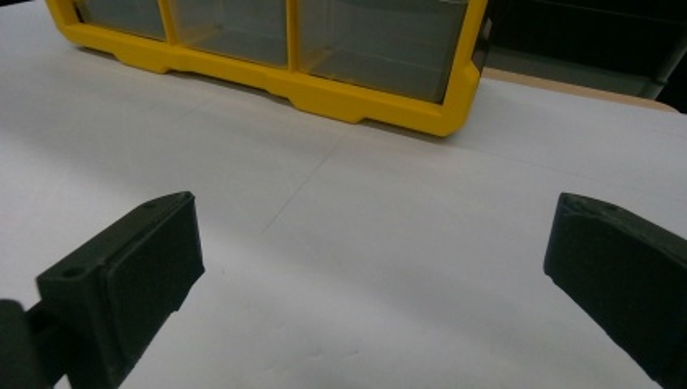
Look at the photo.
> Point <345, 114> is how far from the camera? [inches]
10.5 in.
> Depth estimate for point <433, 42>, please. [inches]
8.8 in.
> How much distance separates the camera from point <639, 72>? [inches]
45.7 in.
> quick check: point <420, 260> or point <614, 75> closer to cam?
Point <420, 260>.
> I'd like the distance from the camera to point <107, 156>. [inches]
8.8 in.
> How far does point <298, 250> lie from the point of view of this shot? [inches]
6.8 in.
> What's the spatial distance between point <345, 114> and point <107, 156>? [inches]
6.4 in.
